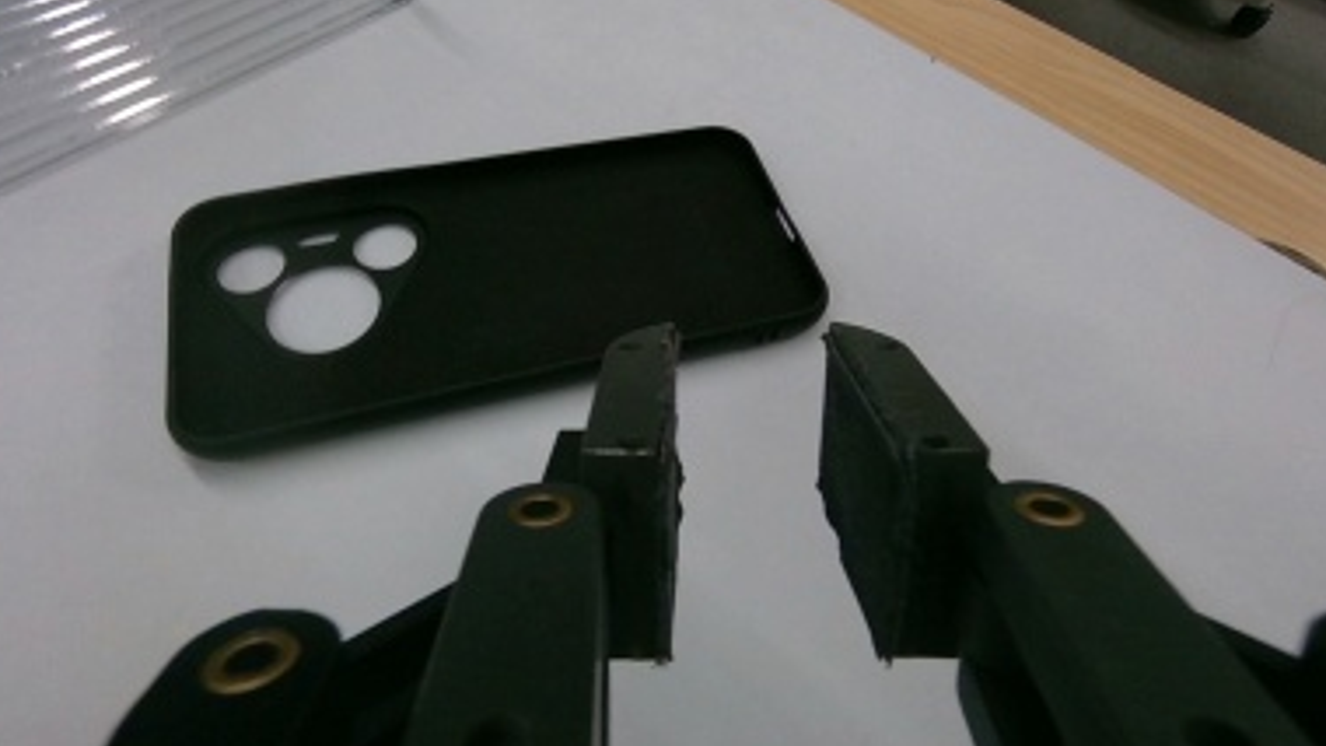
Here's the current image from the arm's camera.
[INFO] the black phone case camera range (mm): 223
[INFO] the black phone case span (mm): 171
